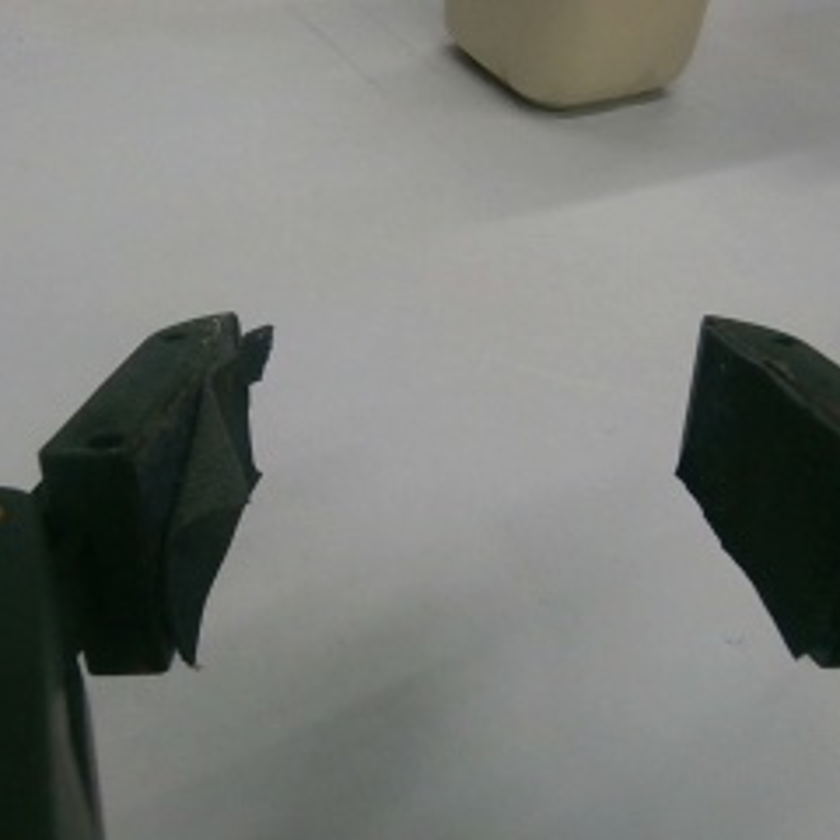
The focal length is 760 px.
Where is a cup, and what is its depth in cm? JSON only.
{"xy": [582, 47], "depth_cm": 26.2}
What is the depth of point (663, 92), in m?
0.309
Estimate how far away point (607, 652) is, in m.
0.142
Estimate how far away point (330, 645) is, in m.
0.138
